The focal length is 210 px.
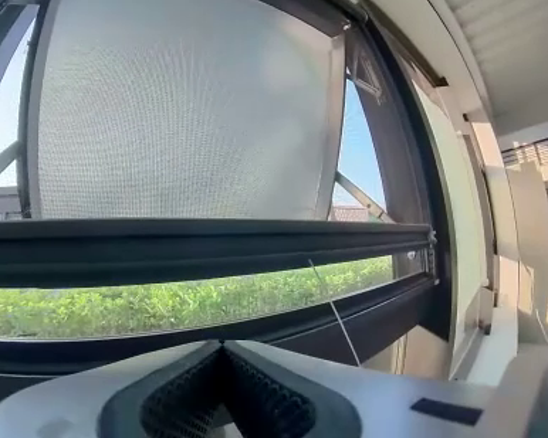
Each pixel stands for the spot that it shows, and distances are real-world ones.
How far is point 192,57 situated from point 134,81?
148 mm

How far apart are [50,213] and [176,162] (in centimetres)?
30.7

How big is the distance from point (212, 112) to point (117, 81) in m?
0.226

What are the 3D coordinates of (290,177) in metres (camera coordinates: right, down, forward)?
(0.050, -0.121, 0.645)

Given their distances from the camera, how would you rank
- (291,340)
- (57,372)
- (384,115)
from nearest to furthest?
(57,372) < (291,340) < (384,115)

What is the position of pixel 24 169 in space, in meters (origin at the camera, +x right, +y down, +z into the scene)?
(-0.456, -0.111, 0.231)

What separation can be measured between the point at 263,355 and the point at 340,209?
2.140ft

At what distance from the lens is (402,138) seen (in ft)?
1.703

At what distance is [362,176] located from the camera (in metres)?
0.635

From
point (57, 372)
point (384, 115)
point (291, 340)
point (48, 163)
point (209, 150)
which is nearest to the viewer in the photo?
point (57, 372)

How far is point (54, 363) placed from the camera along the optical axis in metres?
0.078

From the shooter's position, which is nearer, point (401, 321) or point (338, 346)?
point (338, 346)

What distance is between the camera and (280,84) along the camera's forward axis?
0.562 metres

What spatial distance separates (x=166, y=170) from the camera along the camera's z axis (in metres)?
0.439

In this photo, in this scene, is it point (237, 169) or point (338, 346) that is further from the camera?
point (237, 169)

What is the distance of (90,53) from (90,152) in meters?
0.222

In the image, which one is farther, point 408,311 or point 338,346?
point 408,311

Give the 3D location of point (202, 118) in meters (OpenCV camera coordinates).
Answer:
(-0.158, -0.241, 0.463)

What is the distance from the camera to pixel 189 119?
0.445 m

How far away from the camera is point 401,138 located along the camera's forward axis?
20.59 inches

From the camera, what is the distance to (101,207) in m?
0.363

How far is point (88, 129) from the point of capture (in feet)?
1.047

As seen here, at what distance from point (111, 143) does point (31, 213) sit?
0.223 m
